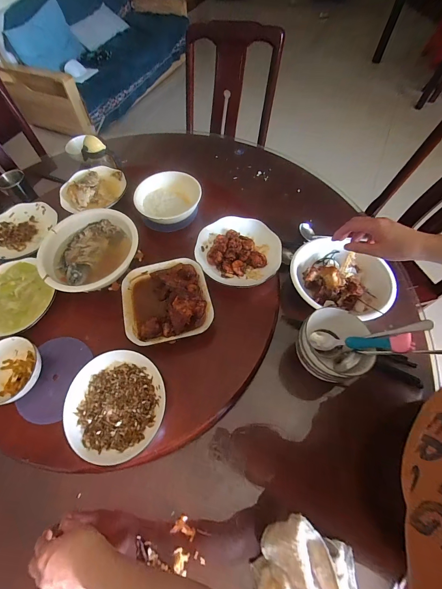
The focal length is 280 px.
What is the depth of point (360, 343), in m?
0.461
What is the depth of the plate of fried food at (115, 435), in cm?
49.6
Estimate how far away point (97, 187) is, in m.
0.796
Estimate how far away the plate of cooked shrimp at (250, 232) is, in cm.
64.4
